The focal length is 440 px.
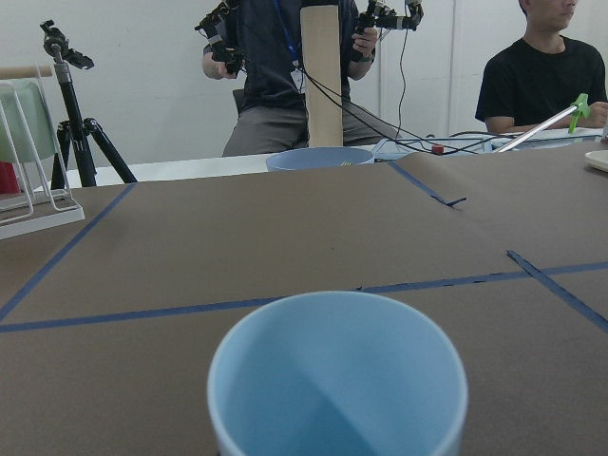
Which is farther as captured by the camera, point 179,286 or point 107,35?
point 107,35

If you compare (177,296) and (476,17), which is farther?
(476,17)

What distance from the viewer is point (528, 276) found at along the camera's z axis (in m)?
0.331

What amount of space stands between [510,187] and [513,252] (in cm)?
19.7

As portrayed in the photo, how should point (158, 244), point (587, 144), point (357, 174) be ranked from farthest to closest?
point (587, 144), point (357, 174), point (158, 244)

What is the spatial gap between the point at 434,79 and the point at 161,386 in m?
2.643

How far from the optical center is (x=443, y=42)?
8.169 ft

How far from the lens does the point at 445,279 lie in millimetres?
334

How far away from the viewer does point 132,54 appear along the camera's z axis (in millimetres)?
2296

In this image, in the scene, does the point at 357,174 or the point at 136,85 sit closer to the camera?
the point at 357,174

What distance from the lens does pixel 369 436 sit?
16.9 cm

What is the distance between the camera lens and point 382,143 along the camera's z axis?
1.229 m

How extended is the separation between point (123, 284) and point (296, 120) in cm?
128.9

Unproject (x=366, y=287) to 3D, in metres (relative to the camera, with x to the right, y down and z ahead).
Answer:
(0.046, 0.043, 0.331)

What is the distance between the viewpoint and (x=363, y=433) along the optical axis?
17.0 cm

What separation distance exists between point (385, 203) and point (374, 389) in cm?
36.4

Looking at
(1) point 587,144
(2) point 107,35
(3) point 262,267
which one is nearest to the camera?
(3) point 262,267

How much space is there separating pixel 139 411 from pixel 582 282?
0.305 m

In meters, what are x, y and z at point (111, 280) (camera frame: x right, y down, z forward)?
(-0.161, 0.042, 0.368)

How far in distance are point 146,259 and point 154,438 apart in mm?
222

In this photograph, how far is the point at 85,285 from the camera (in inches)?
14.31

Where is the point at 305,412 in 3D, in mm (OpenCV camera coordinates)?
(0, 70, 169)

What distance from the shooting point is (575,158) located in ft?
2.143
